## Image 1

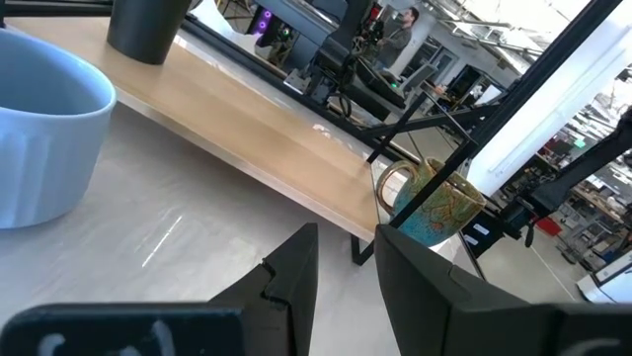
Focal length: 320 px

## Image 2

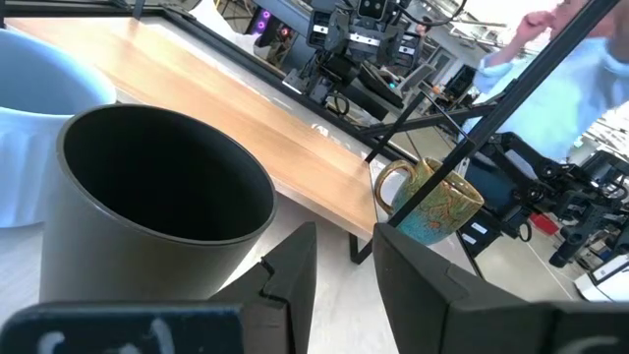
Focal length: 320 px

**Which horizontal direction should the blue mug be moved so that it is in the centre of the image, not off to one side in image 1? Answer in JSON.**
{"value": "right"}

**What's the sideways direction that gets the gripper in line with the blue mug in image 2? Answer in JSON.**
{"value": "left"}

